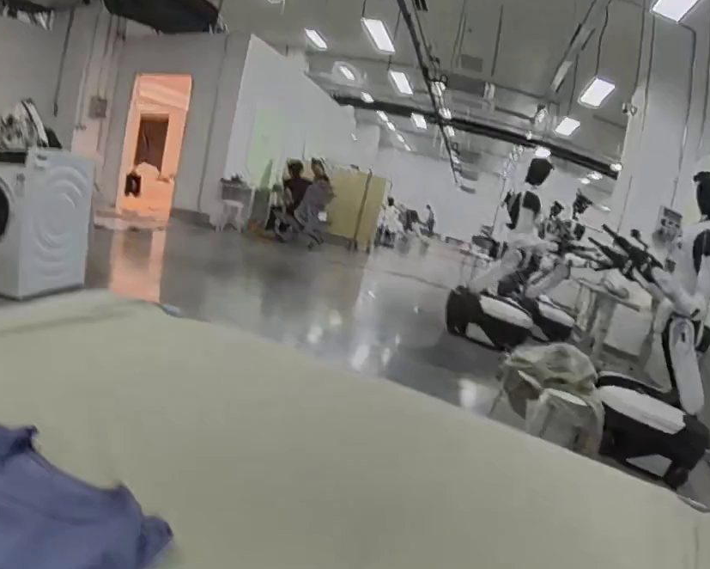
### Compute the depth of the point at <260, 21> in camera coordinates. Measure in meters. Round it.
8.0

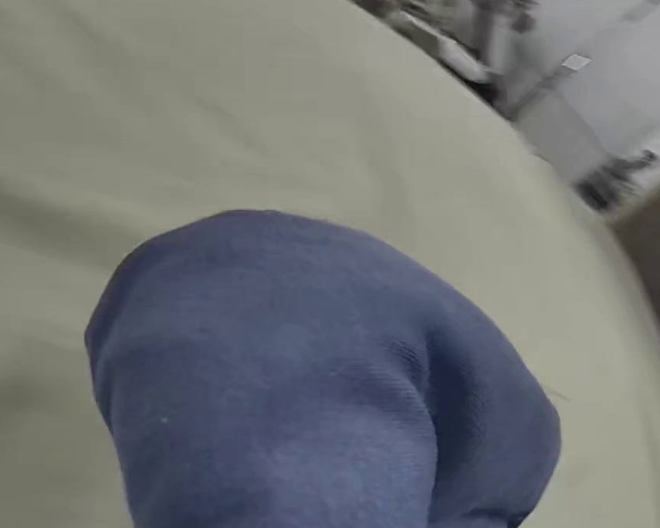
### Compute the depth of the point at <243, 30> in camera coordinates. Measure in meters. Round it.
0.4

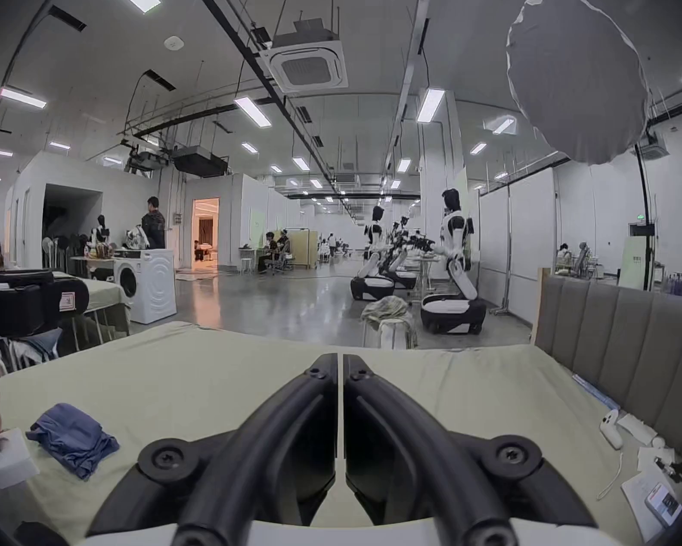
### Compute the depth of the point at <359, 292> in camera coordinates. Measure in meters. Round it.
4.0

